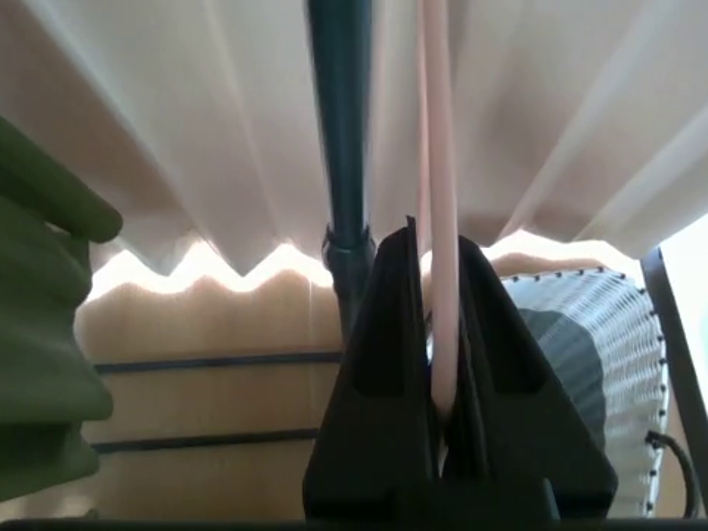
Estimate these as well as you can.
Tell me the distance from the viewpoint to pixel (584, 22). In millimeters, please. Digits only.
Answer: 466
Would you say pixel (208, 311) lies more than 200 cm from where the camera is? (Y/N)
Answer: N
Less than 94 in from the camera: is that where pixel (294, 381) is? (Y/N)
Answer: Y
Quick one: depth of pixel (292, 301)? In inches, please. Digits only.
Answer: 39.5
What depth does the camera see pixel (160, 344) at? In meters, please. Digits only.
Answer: 0.968
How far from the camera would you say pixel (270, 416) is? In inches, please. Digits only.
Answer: 37.1
